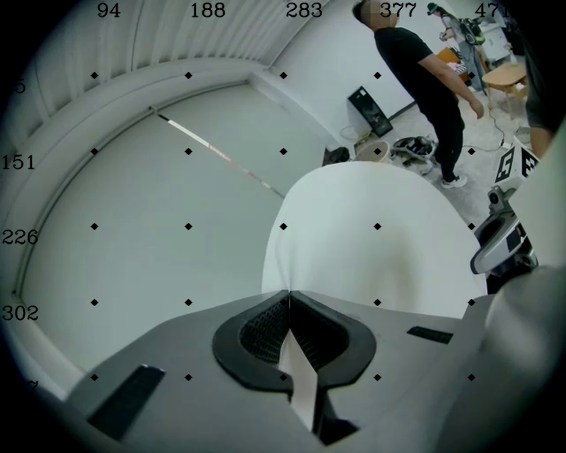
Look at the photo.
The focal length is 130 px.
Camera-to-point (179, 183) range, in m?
0.68 metres
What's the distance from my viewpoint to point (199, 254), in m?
0.64 metres
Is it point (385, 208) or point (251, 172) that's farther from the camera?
point (251, 172)
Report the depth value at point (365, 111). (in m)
1.96 metres
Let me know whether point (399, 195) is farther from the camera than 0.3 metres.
no
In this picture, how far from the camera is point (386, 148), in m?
1.36 metres
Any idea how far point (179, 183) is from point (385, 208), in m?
0.98 metres
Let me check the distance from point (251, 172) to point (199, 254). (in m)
0.73 metres
